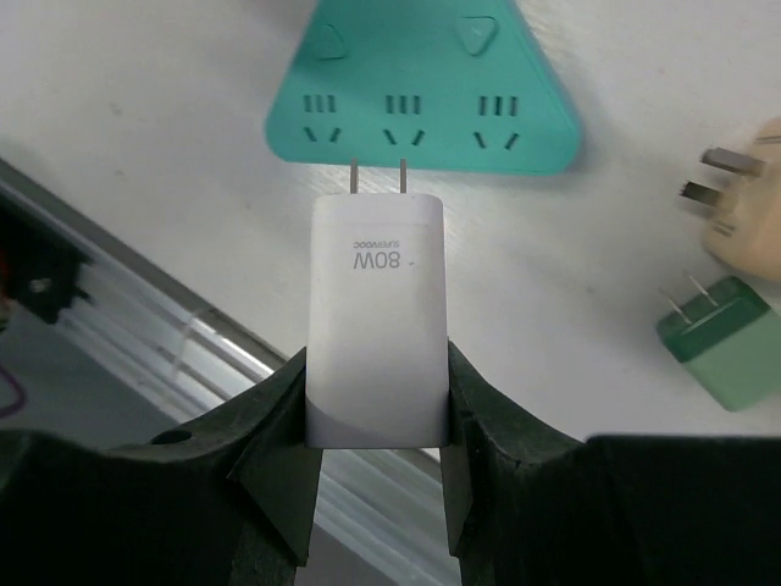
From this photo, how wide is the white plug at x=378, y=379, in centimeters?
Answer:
roughly 3.0 centimeters
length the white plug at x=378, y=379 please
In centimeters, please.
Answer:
roughly 5.5 centimeters
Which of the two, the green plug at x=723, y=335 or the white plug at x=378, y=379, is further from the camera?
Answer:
the green plug
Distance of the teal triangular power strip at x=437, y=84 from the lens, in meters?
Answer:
roughly 0.203 meters
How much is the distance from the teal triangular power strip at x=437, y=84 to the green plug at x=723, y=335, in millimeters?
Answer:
roughly 159 millimeters
